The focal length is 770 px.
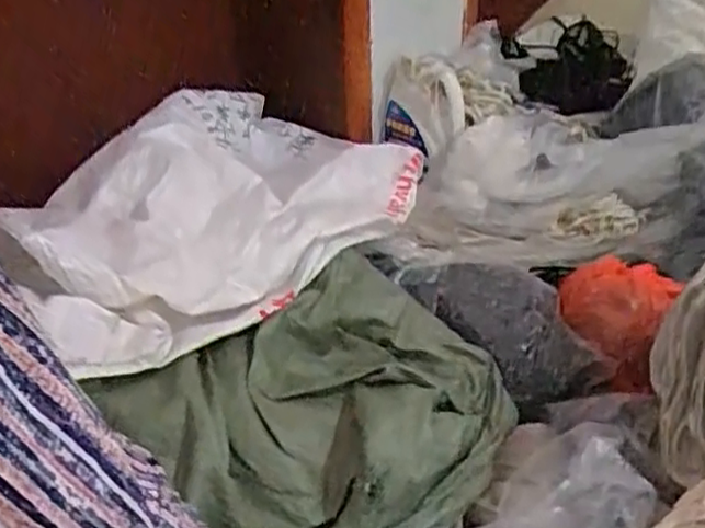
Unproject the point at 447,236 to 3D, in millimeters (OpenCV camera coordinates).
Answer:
(185, -54, 1486)

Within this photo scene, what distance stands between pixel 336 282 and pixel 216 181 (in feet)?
0.724

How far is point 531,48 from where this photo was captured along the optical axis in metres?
1.793

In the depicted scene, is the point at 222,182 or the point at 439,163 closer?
the point at 222,182

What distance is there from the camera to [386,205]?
124.6 centimetres

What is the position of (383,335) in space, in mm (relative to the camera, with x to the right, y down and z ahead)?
(40, 95, 1009)

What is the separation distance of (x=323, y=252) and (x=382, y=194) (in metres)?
0.247

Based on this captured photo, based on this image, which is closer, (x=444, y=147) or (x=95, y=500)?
(x=95, y=500)

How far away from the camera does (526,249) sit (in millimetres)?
1419

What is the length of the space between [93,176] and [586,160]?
91.4 cm

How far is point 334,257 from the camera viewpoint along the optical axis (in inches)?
41.95

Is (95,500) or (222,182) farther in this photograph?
(222,182)

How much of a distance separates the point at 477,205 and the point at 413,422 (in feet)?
2.161

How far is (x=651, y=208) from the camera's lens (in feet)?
4.695

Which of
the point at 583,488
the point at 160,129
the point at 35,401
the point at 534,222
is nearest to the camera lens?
the point at 35,401

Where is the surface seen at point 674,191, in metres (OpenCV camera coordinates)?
(0.576, -0.130, 1.374)

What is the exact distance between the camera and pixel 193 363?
0.911m

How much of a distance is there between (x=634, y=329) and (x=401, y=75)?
68.9 centimetres

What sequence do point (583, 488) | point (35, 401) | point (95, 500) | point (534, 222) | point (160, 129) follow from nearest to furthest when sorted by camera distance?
1. point (35, 401)
2. point (95, 500)
3. point (583, 488)
4. point (160, 129)
5. point (534, 222)

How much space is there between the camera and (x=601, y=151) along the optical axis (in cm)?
141.4

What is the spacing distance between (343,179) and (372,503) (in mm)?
555

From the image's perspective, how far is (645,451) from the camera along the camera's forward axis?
837 millimetres

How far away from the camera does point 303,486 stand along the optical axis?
831 mm
